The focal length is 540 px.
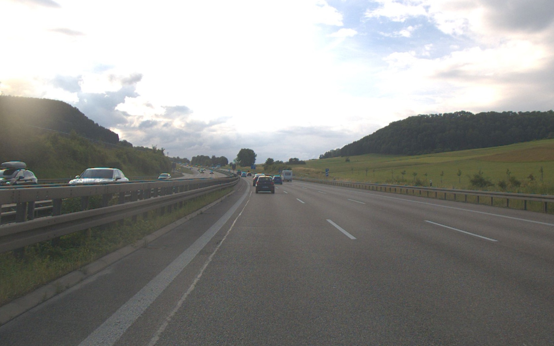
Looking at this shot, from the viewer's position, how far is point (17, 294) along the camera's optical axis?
609 cm

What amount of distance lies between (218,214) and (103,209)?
10.2 meters

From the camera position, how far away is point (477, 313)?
5.96 m

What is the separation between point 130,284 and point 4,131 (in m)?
58.9

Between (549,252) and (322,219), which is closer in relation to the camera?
(549,252)

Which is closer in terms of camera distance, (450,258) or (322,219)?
(450,258)

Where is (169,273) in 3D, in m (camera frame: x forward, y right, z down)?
(8.26, -1.65, 1.48)

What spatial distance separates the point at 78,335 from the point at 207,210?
18130 millimetres

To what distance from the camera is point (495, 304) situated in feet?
21.2

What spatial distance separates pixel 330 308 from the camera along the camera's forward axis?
6214 mm

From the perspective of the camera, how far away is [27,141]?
6616 centimetres

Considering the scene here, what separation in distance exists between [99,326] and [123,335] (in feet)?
1.35

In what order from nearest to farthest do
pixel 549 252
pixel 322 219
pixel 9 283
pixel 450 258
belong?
pixel 9 283
pixel 450 258
pixel 549 252
pixel 322 219

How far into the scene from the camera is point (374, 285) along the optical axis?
7453 millimetres

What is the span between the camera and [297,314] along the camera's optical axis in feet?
19.4

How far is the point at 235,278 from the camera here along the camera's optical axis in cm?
787

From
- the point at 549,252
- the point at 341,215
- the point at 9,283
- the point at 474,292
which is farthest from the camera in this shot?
the point at 341,215

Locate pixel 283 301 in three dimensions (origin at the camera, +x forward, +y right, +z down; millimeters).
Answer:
(6488, 80, 1489)

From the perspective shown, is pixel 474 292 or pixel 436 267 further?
pixel 436 267

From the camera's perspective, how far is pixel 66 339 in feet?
16.2

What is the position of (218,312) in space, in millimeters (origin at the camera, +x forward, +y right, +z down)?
(6011, -650, 1484)

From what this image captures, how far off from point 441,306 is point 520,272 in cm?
301

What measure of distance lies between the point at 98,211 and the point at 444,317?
661 cm
